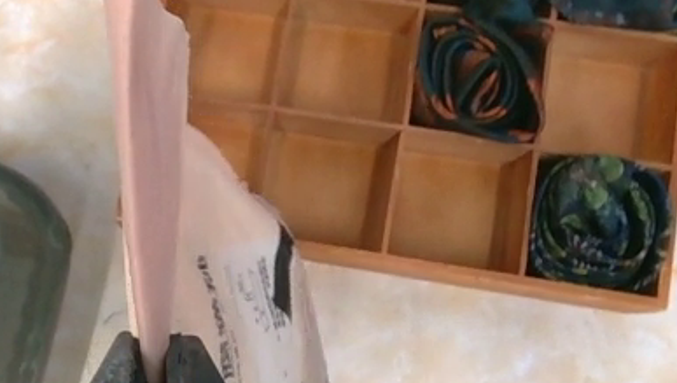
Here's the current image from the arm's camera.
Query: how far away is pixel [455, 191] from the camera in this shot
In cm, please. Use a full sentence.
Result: The distance between the lens and pixel [455, 191] is 54.6 cm.
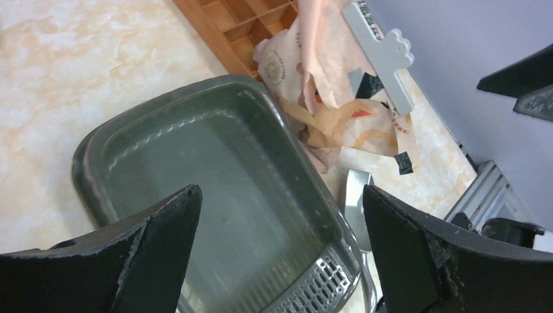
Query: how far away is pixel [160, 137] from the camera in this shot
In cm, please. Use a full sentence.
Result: The distance between the lens and pixel [160, 137] is 40.2 cm.
